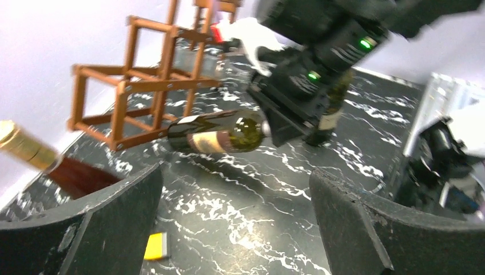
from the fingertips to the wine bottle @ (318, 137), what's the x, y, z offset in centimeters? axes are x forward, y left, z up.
[37.9, -17.5, 2.4]
